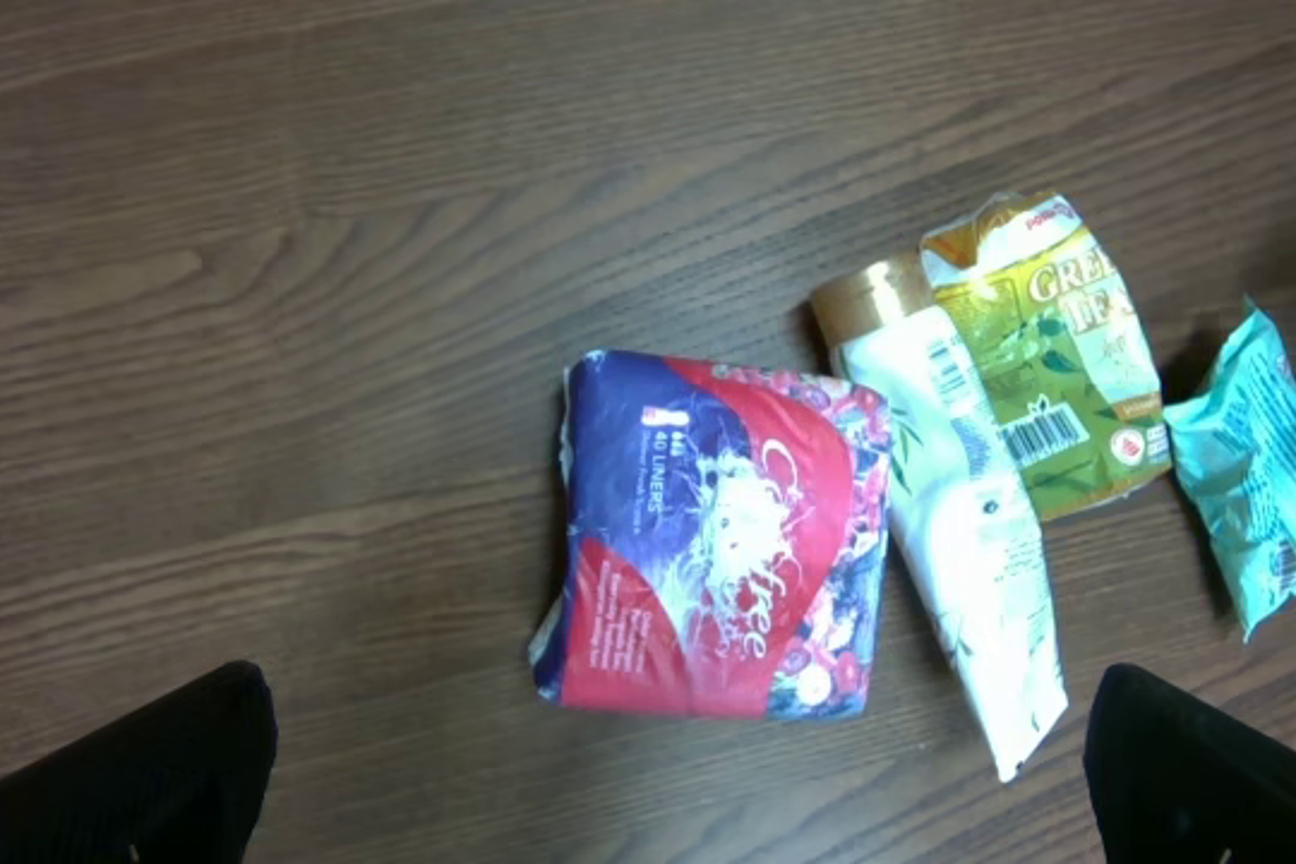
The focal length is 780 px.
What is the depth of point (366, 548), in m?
0.329
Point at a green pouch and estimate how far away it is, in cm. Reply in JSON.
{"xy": [1256, 471], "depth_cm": 32.6}
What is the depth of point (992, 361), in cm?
33.0
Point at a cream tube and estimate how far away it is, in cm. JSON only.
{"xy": [963, 517], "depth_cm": 31.1}
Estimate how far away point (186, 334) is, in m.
0.330
